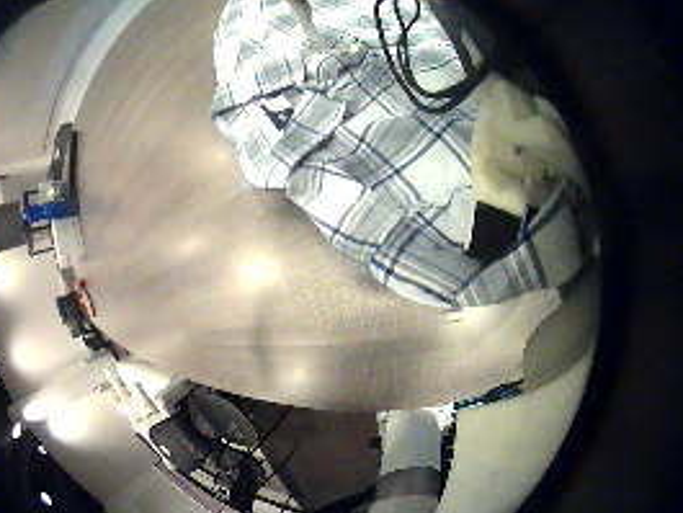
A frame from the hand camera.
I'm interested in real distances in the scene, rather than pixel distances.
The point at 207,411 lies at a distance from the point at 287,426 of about 76.6 cm.
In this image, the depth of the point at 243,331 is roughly 20.7 cm.
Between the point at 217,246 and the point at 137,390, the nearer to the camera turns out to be the point at 217,246.
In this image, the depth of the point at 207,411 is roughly 78.6 cm.
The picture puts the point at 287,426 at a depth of 124.2 cm.
